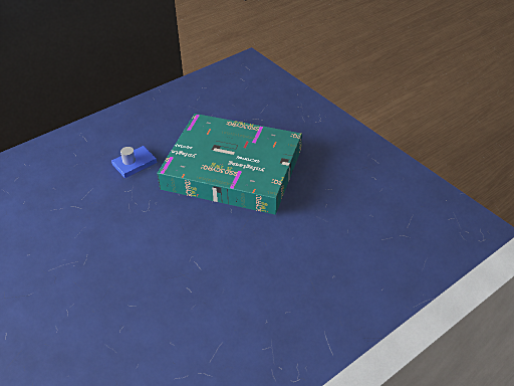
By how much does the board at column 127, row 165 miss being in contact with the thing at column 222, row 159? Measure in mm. 32
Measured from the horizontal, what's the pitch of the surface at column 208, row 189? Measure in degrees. 89
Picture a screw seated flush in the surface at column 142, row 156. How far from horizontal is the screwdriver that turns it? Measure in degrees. 90
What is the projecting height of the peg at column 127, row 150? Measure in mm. 22
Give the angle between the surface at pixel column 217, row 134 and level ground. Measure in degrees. 0
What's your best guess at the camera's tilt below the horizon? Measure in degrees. 45
